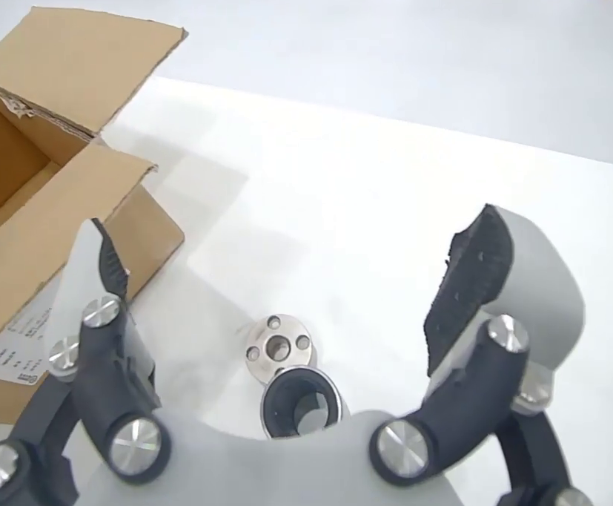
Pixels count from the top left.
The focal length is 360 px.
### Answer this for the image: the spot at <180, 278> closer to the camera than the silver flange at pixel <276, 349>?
no

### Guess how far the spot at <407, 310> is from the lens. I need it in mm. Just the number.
322

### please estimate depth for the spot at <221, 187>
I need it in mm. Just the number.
429

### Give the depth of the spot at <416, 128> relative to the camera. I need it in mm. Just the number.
407

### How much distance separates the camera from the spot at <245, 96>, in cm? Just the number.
49.7

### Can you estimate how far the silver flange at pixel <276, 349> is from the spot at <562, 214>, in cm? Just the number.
28.9

